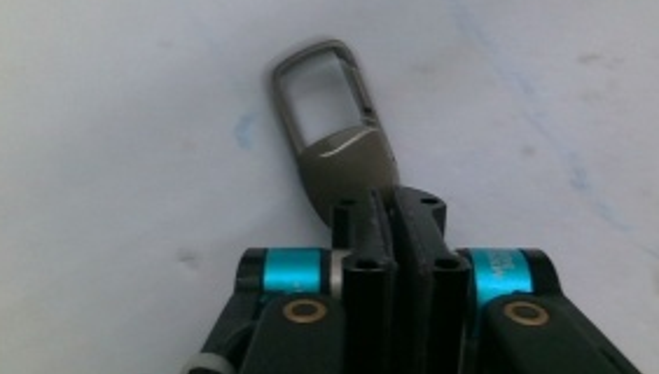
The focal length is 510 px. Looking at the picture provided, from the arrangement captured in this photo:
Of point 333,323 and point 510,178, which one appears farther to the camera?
point 510,178

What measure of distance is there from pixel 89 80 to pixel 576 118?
115mm

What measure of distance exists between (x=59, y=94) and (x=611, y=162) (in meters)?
0.130

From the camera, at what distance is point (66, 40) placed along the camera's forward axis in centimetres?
12.7

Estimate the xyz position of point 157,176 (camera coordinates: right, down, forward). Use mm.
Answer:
(-41, -2, 120)

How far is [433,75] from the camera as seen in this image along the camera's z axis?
117 millimetres

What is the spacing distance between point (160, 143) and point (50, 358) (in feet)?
0.184

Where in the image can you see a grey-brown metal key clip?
(335, 125)

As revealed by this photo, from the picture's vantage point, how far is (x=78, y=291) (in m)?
0.117

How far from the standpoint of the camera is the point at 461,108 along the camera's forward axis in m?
0.115

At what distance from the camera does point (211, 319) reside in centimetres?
11.4

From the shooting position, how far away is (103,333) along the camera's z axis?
0.116 metres

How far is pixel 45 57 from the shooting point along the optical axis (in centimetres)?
12.7

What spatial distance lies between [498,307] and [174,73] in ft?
0.301

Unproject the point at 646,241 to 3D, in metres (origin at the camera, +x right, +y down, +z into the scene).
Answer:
(0.068, 0.012, 0.108)

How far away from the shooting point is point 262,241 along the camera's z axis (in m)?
0.114

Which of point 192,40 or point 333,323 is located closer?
point 333,323

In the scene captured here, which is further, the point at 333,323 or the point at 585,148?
the point at 585,148
